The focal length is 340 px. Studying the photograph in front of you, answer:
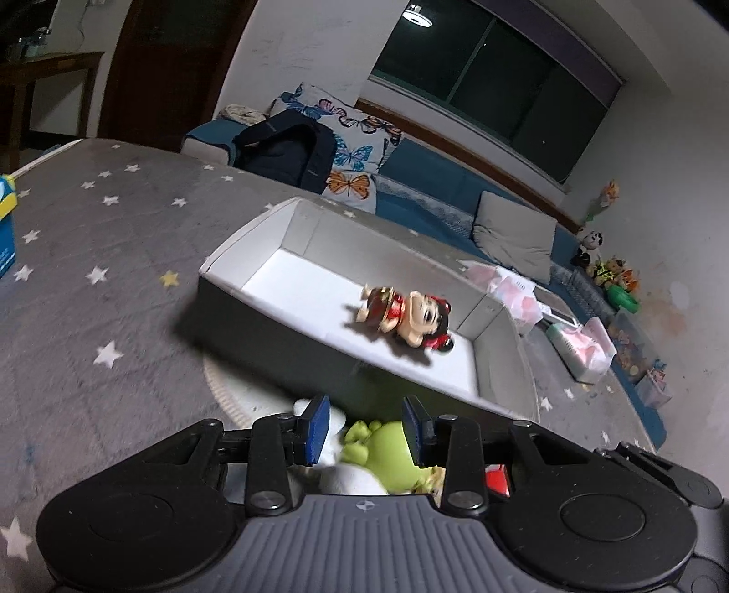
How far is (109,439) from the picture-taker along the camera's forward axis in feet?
0.515

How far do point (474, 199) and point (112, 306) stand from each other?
2.047 m

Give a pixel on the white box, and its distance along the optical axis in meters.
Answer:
[237, 256], 0.261 meters

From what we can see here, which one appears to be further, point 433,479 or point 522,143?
point 522,143

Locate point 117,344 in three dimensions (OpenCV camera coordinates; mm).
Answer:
(-190, 18, 206)

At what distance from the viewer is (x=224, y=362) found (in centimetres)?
24.5

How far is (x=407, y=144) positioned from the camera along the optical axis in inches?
66.64

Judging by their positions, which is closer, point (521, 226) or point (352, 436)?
point (352, 436)

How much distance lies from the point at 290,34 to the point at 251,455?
207.7 cm

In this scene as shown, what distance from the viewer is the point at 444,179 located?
1834 millimetres

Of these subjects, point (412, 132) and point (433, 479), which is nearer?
point (433, 479)

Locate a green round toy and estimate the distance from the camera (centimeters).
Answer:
[383, 447], 20.0 centimeters

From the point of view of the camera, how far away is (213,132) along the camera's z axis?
1.038 m

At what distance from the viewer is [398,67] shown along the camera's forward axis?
1998mm

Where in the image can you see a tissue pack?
(506, 292)

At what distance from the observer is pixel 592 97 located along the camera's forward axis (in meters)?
2.028

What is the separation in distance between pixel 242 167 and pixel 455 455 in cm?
131.5

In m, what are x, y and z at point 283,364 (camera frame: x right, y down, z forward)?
(-0.059, 0.030, 0.231)

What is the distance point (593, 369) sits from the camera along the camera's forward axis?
468 millimetres

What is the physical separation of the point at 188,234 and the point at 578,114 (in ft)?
10.768
